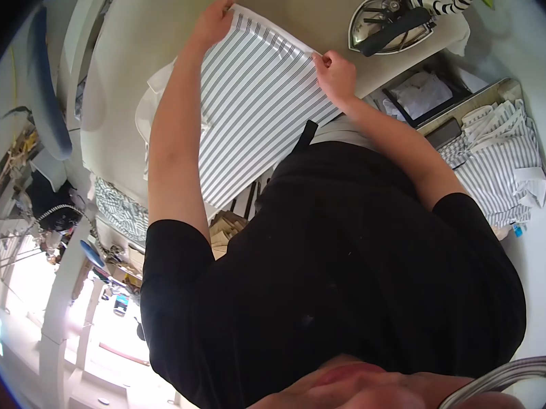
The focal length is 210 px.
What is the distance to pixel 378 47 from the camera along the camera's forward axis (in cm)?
27.0

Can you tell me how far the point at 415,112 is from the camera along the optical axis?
0.853m

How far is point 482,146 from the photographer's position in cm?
40.6

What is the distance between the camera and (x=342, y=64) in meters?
0.347

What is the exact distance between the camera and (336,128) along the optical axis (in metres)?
0.485

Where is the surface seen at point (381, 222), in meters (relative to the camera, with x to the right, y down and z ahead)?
(0.227, 0.038, 0.403)

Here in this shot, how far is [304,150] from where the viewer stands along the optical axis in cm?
39.1

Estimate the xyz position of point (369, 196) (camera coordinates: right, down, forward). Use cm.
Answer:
(19.0, -1.6, 38.9)

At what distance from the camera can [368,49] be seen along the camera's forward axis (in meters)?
0.280

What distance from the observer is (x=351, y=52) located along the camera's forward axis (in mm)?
350

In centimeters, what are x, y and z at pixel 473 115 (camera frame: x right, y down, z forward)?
(64.7, -30.5, 40.3)

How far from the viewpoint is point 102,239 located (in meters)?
1.477
